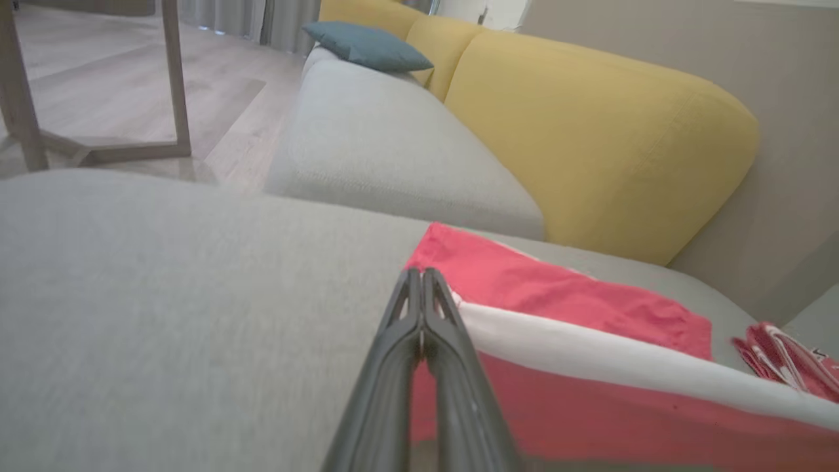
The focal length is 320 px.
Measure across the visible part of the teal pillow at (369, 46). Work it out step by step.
Physical span ≈ 64.0 cm
Edge pixels: (304, 26), (432, 66)
Apparent span = √((432 - 304)² + (66 - 26)²) = 134 px
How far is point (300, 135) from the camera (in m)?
0.60
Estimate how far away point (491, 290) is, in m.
0.31
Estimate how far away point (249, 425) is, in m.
0.17
